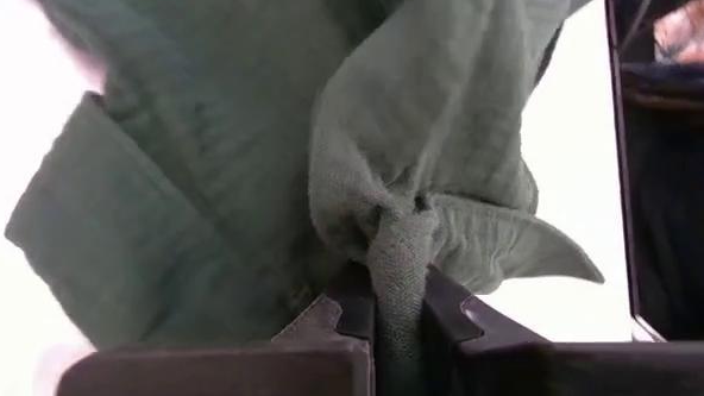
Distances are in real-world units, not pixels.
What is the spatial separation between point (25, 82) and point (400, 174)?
0.12 m

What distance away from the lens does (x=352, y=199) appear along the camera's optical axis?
0.298ft

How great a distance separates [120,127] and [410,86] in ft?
0.27

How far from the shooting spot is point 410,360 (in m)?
0.07

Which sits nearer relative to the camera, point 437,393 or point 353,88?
point 437,393

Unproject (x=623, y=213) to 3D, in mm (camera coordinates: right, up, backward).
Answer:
(206, -12, -290)

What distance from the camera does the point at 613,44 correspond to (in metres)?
0.32

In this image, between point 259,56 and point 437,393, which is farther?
point 259,56

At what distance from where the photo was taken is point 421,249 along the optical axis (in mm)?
83

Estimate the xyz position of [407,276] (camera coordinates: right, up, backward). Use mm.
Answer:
(11, -16, -80)

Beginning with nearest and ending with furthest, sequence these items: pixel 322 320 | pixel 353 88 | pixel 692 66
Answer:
1. pixel 322 320
2. pixel 353 88
3. pixel 692 66

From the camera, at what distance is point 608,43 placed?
316 millimetres

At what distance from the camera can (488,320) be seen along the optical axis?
0.06 metres

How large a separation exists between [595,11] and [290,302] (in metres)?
0.35

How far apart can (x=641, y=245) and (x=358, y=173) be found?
71.7cm

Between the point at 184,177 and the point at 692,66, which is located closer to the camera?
the point at 184,177

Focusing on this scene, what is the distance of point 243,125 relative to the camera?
0.12m

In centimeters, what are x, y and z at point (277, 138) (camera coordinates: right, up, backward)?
(-2.4, 1.9, -12.4)

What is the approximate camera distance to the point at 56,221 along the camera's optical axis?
97 mm

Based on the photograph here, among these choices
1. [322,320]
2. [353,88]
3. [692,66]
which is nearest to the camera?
[322,320]

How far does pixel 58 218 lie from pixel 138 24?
6.0cm

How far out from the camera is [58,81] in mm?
120

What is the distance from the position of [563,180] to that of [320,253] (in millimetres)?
199
